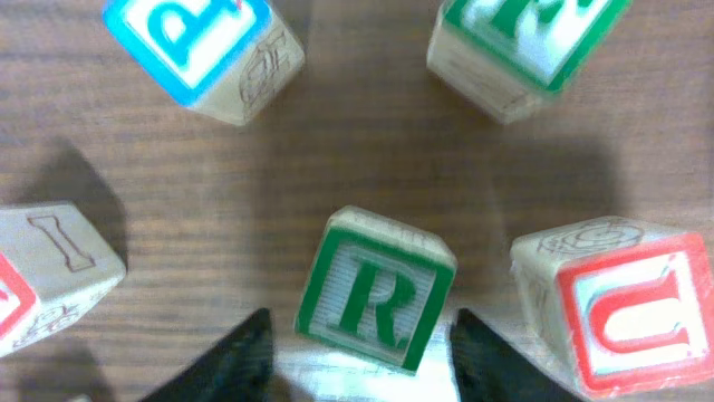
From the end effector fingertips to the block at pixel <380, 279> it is 2 cm.
